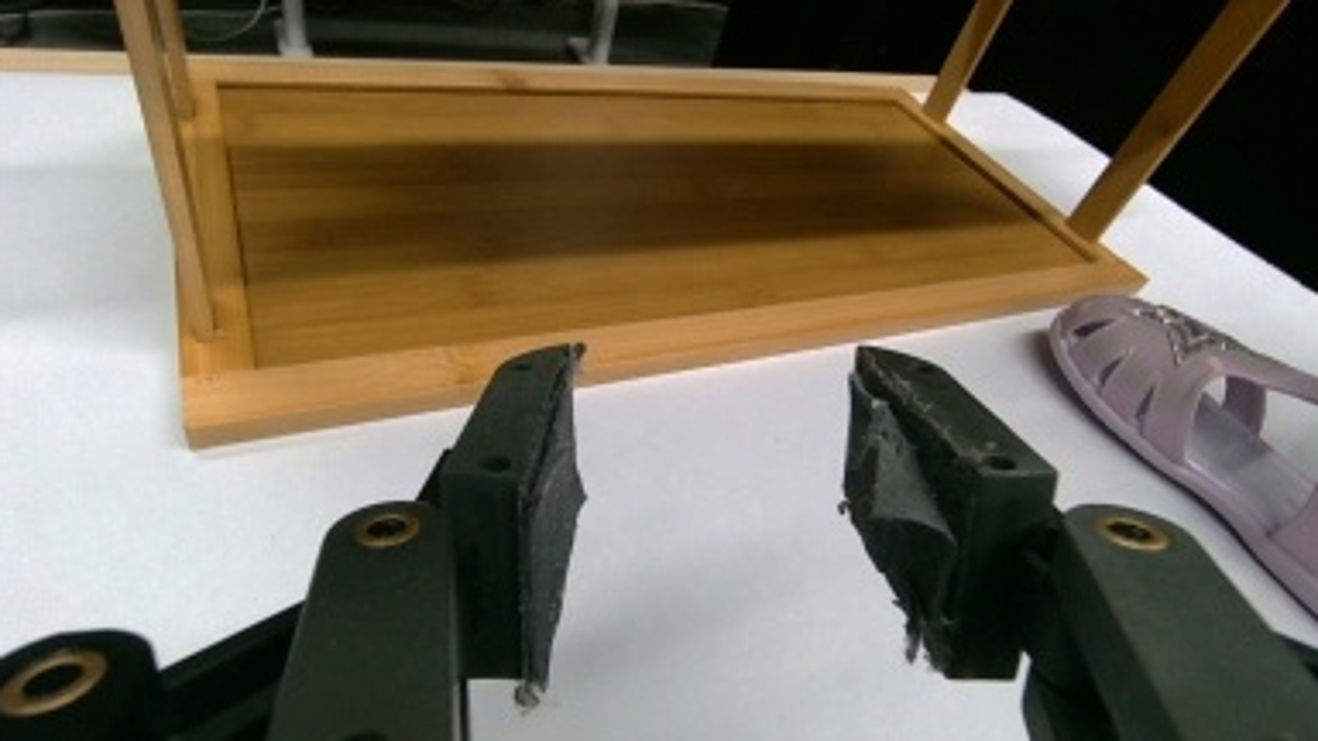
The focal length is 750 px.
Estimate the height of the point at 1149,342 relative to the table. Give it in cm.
roughly 4.2 cm
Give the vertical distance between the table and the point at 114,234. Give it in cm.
roughly 0.0 cm
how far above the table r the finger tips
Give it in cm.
roughly 10.9 cm
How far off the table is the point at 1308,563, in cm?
roughly 1.6 cm
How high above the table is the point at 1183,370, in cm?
roughly 4.4 cm
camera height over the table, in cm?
roughly 18.8 cm
